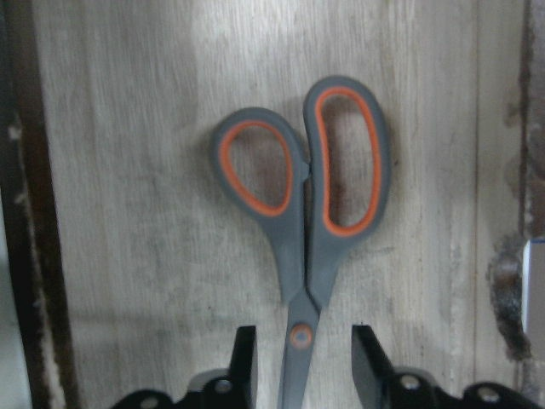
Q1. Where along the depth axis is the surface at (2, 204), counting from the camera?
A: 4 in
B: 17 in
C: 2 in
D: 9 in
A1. A

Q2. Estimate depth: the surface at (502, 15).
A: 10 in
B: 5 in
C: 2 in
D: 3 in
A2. B

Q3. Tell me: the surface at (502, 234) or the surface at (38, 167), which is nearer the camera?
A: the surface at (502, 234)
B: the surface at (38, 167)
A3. B

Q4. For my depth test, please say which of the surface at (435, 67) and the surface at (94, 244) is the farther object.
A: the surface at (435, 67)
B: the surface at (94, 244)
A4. B

